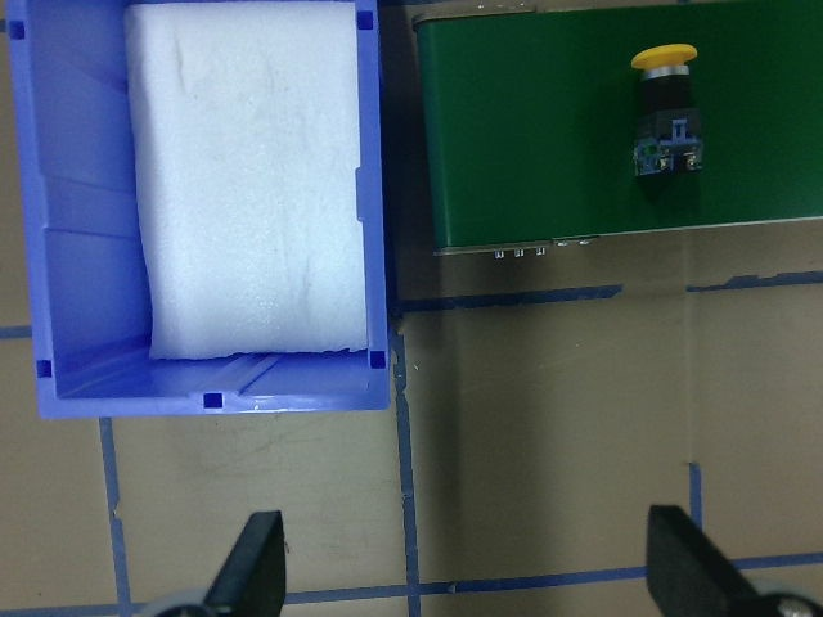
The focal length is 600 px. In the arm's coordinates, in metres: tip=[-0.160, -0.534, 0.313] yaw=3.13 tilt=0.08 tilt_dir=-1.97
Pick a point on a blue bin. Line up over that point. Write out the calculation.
Blue bin: pixel (95, 369)
Where the gripper would land: (421, 367)
Gap right in the image: about -0.211 m
Gap up in the image: about 0.018 m
Image right, in the arm's axes = (cos(yaw), sin(yaw)) = (cos(3.13), sin(3.13)) = (-1.000, 0.012)
Image up, in the arm's axes = (-sin(yaw), cos(yaw)) = (-0.012, -1.000)
Move = gap right * image right + gap up * image up = -0.211 * (-1.000, 0.012) + 0.018 * (-0.012, -1.000) = (0.211, -0.021) m
New position = tip + move = (-0.160, -0.534) + (0.211, -0.021) = (0.051, -0.555) m
Length of the move = sqrt(0.211^2 + (-0.021)^2) = 0.212 m
Lined up before moving (within 0.02 m)? 0.212 >= 0.02, so no
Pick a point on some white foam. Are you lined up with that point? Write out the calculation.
White foam: pixel (244, 86)
Where the gripper would land: (421, 367)
Gap right in the image: about -0.123 m
Gap up in the image: about 0.214 m
Image right, in the arm's axes = (cos(yaw), sin(yaw)) = (cos(3.13), sin(3.13)) = (-1.000, 0.012)
Image up, in the arm's axes = (-sin(yaw), cos(yaw)) = (-0.012, -1.000)
Move = gap right * image right + gap up * image up = -0.123 * (-1.000, 0.012) + 0.214 * (-0.012, -1.000) = (0.120, -0.215) m
New position = tip + move = (-0.160, -0.534) + (0.120, -0.215) = (-0.040, -0.749) m
Length of the move = sqrt(0.120^2 + (-0.215)^2) = 0.246 m
Lined up (within 0.02 m)? 0.246 >= 0.02, so no
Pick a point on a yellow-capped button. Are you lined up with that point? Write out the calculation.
Yellow-capped button: pixel (675, 54)
Where the gripper would land: (421, 367)
Gap right in the image: about 0.164 m
Gap up in the image: about 0.209 m
Image right, in the arm's axes = (cos(yaw), sin(yaw)) = (cos(3.13), sin(3.13)) = (-1.000, 0.012)
Image up, in the arm's axes = (-sin(yaw), cos(yaw)) = (-0.012, -1.000)
Move = gap right * image right + gap up * image up = 0.164 * (-1.000, 0.012) + 0.209 * (-0.012, -1.000) = (-0.167, -0.207) m
New position = tip + move = (-0.160, -0.534) + (-0.167, -0.207) = (-0.327, -0.741) m
Length of the move = sqrt((-0.167)^2 + (-0.207)^2) = 0.266 m
Lined up (within 0.02 m)? 0.266 >= 0.02, so no
